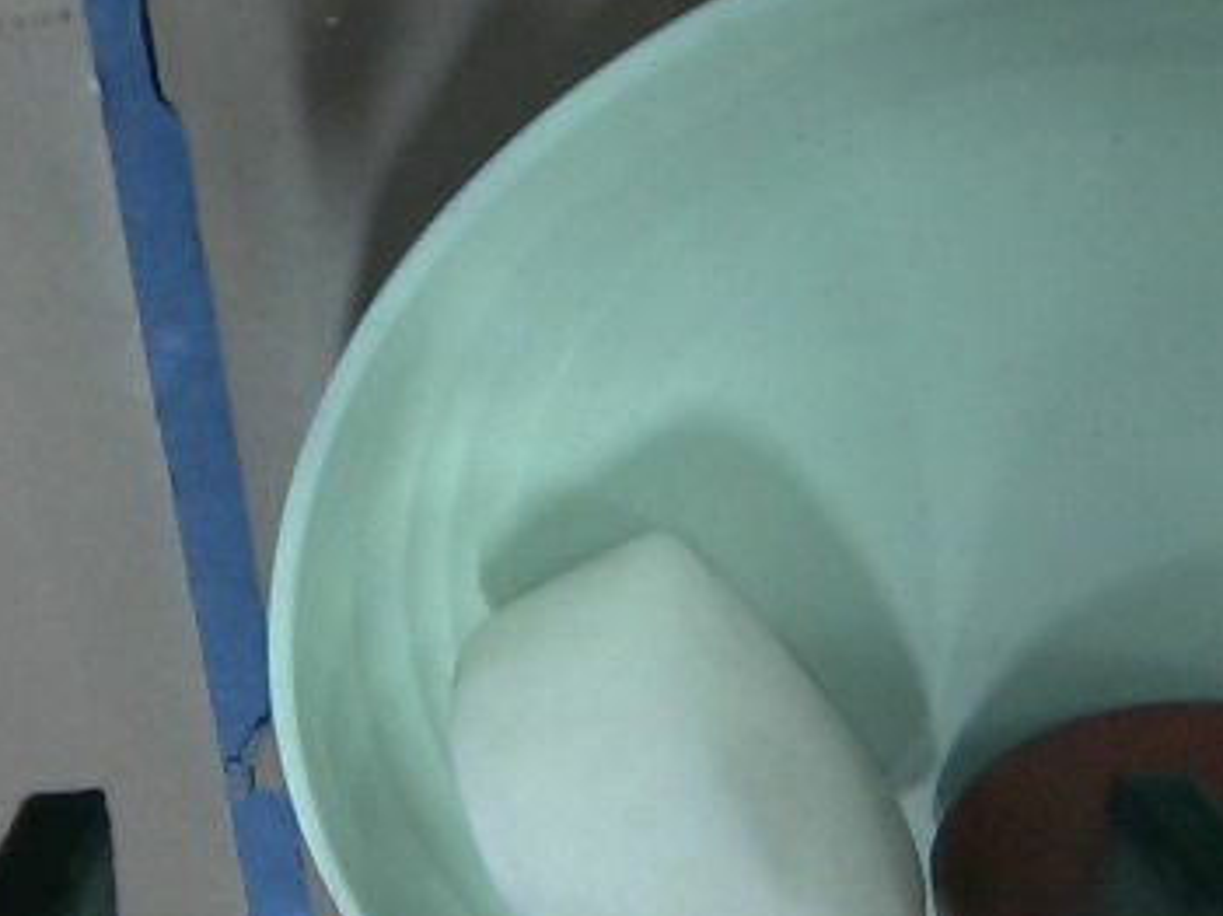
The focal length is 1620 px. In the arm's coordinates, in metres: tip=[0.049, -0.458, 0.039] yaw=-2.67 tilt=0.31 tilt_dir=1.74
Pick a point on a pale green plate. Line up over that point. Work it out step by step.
Pale green plate: at (1064, 277)
Going straight down, the gripper lands at: (606, 553)
Error right in the picture ≈ 0.052 m
Error up in the picture ≈ 0.038 m
Picture right, in the arm's axes = (cos(yaw), sin(yaw)) = (cos(-2.67), sin(-2.67)) = (-0.891, -0.454)
Picture up, in the arm's axes = (-sin(yaw), cos(yaw)) = (0.454, -0.891)
Move = error right · picture right + error up · picture up = 0.052 · (-0.891, -0.454) + 0.038 · (0.454, -0.891) = (-0.029, -0.057) m
Goal = tip + move = (0.049, -0.458) + (-0.029, -0.057) = (0.020, -0.515) m
Length of the move = √((-0.029)² + (-0.057)²) = 0.064 m
Lined up already (within 0.02 m)? 0.064 ≥ 0.02, so no
